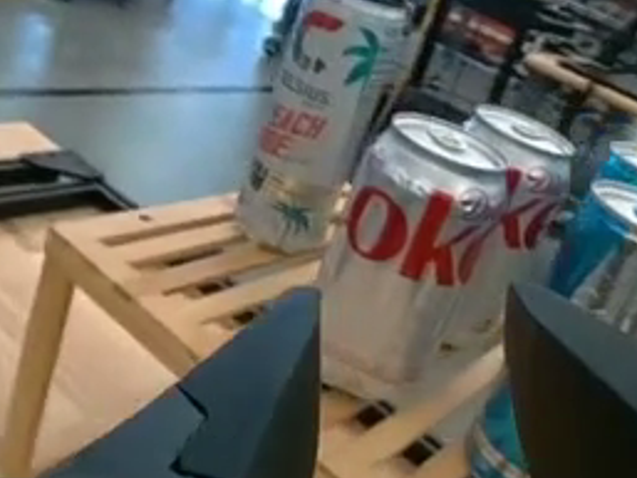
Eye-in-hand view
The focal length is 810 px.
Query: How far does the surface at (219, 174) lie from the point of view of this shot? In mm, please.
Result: It's roughly 3136 mm from the lens.
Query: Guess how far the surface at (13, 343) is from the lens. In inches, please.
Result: Estimated at 23.3 in.
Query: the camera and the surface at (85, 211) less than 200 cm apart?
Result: Yes
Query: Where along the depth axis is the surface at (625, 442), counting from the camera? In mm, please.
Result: I'd estimate 71 mm.
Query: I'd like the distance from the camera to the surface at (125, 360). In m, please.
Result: About 0.616 m.
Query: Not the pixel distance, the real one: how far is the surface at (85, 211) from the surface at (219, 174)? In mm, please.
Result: approx 2359 mm
